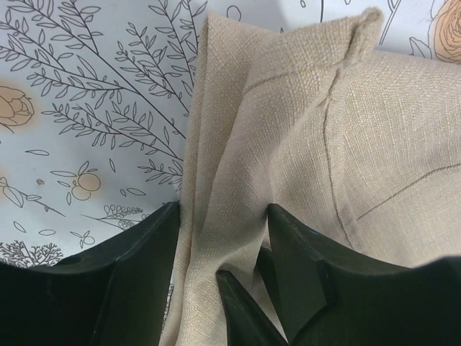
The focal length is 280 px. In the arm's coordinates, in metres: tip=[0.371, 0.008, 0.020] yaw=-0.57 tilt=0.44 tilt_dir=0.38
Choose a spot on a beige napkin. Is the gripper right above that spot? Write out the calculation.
Beige napkin: at (324, 126)
Spot straight below the gripper: (222, 209)
Error right in the picture ≈ 0.045 m
Error up in the picture ≈ 0.047 m
Picture right, in the arm's axes = (cos(yaw), sin(yaw)) = (cos(-0.57), sin(-0.57)) = (0.842, -0.540)
Picture up, in the arm's axes = (-sin(yaw), cos(yaw)) = (0.540, 0.842)
Move = error right × picture right + error up × picture up = 0.045 × (0.842, -0.540) + 0.047 × (0.540, 0.842) = (0.063, 0.015) m
New position = tip + move = (0.371, 0.008) + (0.063, 0.015) = (0.434, 0.023) m
Distance to move = √(0.063² + 0.015²) = 0.065 m
Lined up (within 0.02 m)? 0.065 ≥ 0.02, so no
